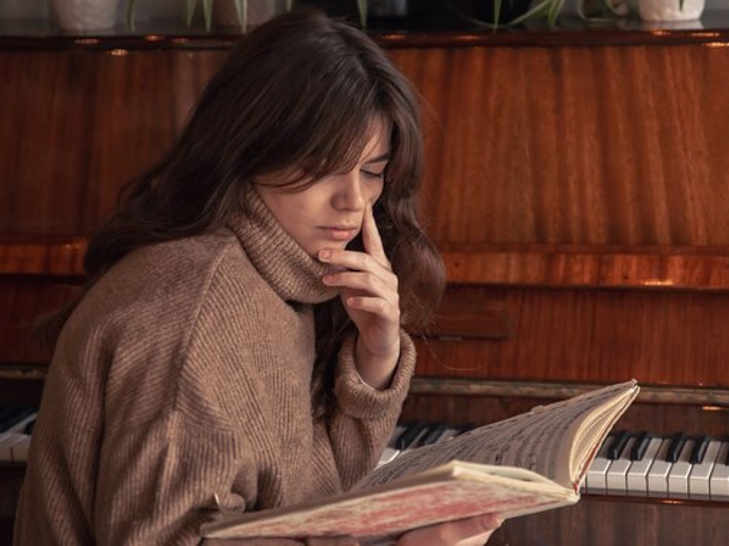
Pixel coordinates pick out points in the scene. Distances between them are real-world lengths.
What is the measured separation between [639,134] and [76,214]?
3.53 ft

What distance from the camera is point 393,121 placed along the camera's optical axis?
6.35 feet

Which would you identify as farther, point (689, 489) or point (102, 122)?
point (102, 122)

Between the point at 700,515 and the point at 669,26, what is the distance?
913 millimetres

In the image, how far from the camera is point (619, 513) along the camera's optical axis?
2344mm

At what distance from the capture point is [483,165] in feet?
8.91

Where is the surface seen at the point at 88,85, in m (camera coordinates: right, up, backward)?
(-0.52, 0.36, -2.85)

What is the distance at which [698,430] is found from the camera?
2.56 m

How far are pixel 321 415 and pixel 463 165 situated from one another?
0.72 meters

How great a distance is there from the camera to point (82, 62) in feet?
9.32

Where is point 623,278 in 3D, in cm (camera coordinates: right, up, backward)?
(45, -1, -260)

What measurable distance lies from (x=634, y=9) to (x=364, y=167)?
124 cm

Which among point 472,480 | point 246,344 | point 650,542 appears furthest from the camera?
point 650,542

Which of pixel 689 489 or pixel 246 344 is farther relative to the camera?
pixel 689 489

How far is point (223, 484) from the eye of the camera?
1.66m

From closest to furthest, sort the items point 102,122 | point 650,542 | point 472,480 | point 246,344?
point 472,480 → point 246,344 → point 650,542 → point 102,122

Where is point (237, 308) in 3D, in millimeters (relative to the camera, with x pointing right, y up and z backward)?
(-151, -42, -1790)

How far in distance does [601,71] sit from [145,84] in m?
0.85

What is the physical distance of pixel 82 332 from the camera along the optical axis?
175 centimetres

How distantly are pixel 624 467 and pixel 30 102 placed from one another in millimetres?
1327

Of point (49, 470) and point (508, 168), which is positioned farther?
point (508, 168)

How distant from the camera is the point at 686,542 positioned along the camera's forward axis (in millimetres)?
2318

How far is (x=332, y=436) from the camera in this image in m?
2.17
